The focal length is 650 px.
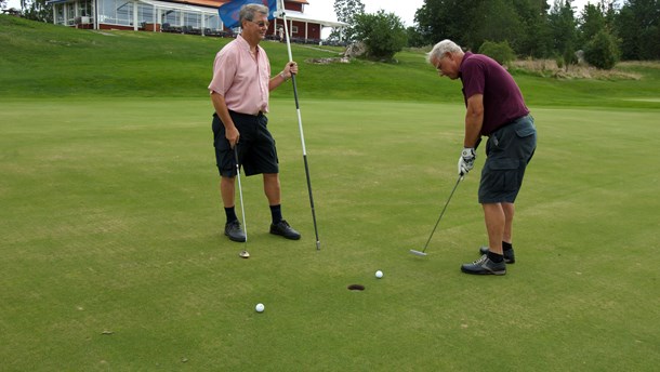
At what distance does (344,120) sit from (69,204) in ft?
32.1

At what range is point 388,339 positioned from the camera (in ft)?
12.9

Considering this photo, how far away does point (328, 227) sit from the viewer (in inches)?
254

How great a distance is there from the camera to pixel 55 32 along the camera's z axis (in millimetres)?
41938

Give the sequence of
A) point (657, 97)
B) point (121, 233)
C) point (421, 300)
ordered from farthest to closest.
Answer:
point (657, 97)
point (121, 233)
point (421, 300)

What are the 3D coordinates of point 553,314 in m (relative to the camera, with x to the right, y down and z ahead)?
(1.54, 0.89, 4.46)

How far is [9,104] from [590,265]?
61.3 feet

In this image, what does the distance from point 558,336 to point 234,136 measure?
3301mm

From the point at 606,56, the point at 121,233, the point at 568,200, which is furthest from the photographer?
the point at 606,56

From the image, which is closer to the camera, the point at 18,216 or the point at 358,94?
the point at 18,216

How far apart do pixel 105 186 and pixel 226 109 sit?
2680mm

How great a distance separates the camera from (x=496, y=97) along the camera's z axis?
5.39m

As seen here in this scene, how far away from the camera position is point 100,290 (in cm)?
459

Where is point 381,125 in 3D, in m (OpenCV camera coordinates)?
(1.20, -1.40, 15.06)

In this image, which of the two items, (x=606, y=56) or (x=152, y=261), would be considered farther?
(x=606, y=56)

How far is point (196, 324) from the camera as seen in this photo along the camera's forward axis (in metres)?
4.05

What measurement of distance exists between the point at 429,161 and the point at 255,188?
3.36 metres

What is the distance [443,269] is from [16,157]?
22.6 ft

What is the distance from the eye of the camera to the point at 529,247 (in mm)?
6109

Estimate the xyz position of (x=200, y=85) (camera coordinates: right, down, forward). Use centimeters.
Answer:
(-596, -462, 2975)

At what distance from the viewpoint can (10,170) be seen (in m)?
8.54

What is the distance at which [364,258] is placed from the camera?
18.1ft
